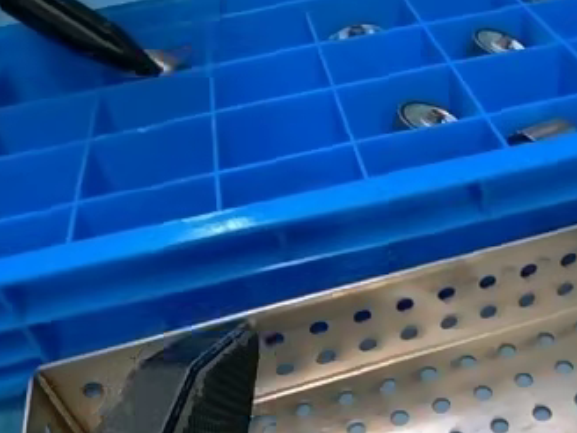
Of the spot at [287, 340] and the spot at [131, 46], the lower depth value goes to the spot at [287, 340].
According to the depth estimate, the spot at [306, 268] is 24.0 cm from the camera.
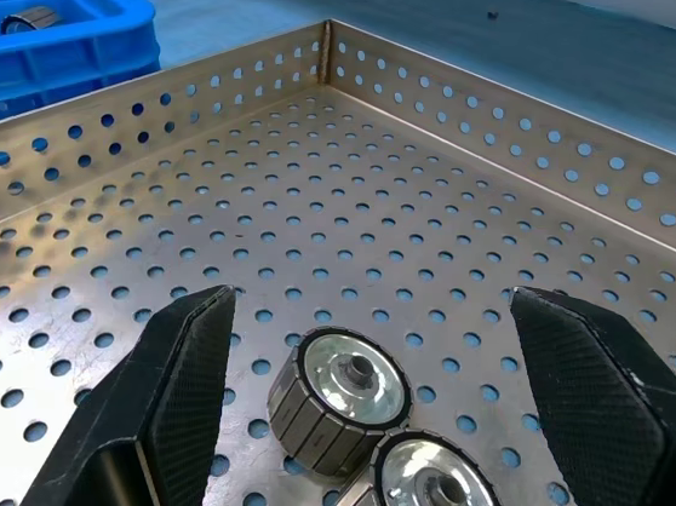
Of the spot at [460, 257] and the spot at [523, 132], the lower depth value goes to the spot at [460, 257].
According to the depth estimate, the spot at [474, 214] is 21.9 cm from the camera.
